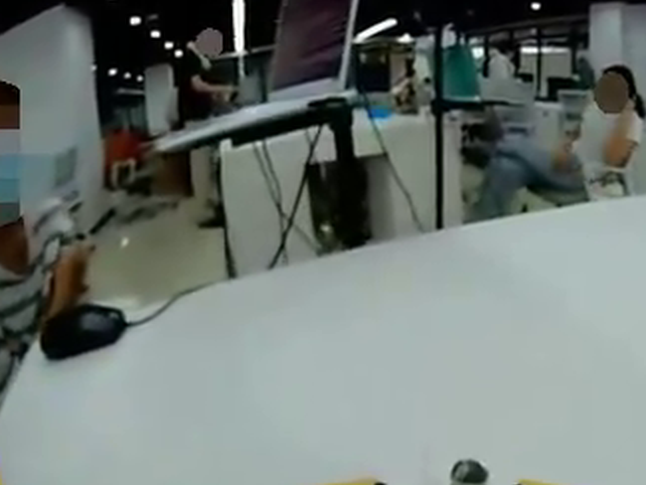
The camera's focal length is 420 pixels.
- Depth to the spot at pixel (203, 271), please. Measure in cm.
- I'd say 255.0 cm.
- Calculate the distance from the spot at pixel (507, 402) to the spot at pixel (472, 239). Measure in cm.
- Close to 27.9 cm.
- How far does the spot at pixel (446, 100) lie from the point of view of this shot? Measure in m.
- Somewhere near 1.631 m.
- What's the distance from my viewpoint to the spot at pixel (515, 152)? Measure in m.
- The depth is 1.817 m.
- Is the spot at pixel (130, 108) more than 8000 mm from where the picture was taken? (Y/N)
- N
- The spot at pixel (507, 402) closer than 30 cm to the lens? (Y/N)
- Y
